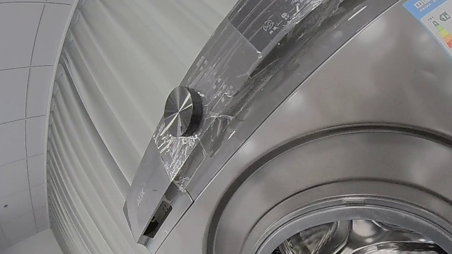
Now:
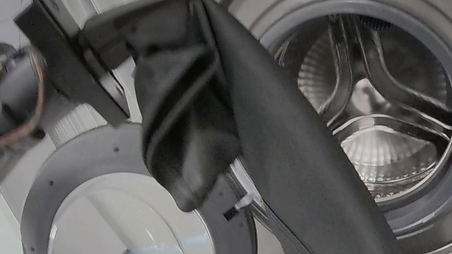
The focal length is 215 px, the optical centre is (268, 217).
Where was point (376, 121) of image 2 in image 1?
[379, 247]
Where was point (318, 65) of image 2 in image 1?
hidden
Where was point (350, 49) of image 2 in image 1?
hidden
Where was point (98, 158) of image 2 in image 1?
out of view
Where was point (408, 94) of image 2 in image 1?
hidden
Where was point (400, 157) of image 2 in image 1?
out of view
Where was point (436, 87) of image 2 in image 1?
hidden
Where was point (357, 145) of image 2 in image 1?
out of view
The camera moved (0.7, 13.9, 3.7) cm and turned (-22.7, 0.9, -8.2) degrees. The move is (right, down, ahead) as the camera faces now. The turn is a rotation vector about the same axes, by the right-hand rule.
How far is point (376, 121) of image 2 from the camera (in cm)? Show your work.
Same point in image 1: (379, 247)
Lens distortion: too large to triangulate
Depth by eye ~ 45.2 cm
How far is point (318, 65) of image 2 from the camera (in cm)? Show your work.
Same point in image 1: hidden, so can't triangulate
Depth by eye ~ 44.8 cm
